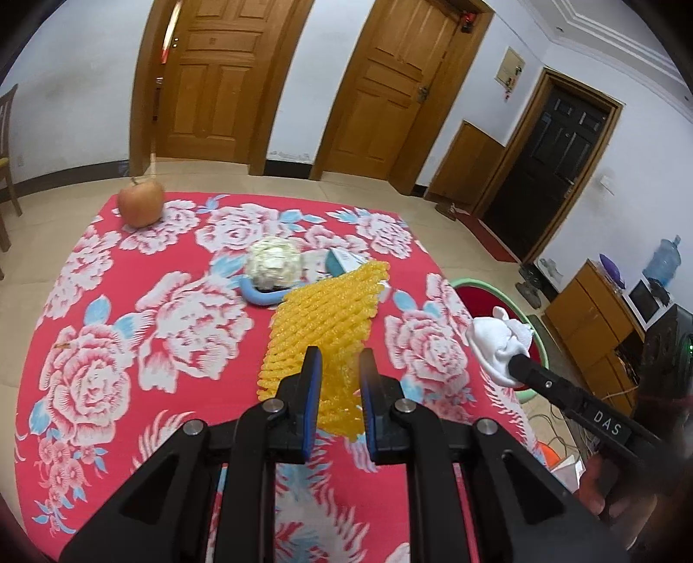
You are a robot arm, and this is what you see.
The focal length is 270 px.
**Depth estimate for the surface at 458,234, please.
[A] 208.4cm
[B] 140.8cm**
[A] 208.4cm

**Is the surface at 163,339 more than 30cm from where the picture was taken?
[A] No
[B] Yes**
[A] No

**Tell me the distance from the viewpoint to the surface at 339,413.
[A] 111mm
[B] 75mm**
[A] 111mm

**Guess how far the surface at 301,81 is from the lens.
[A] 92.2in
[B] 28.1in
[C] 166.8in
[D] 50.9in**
[D] 50.9in

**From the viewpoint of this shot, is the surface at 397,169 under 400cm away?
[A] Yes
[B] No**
[A] Yes

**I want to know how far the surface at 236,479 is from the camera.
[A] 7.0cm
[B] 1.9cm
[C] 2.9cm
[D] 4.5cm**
[D] 4.5cm

